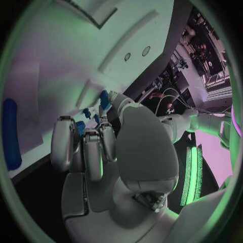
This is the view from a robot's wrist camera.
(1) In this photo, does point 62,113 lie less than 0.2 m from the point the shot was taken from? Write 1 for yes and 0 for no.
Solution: 1
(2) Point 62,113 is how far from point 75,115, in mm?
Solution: roughly 39 mm
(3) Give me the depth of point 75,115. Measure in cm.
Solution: roughly 12.5 cm
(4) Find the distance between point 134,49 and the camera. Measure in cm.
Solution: roughly 8.1 cm
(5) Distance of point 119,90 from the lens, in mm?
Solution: roughly 185 mm
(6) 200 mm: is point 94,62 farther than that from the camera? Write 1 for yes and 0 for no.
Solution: 0
